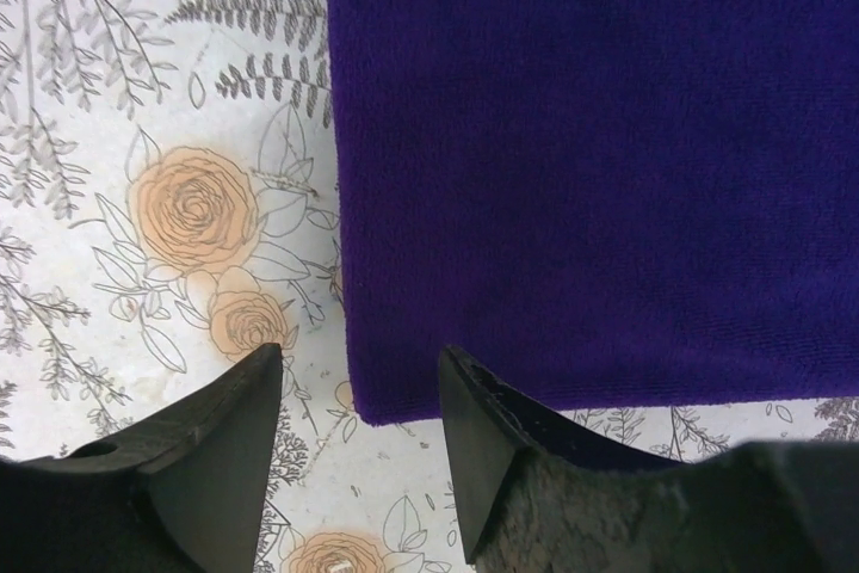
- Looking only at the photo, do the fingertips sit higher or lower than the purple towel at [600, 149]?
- Lower.
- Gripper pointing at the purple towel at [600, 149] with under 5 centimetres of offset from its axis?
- No.
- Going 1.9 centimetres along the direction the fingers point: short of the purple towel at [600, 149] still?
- Yes.
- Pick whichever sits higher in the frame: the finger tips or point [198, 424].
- The finger tips.
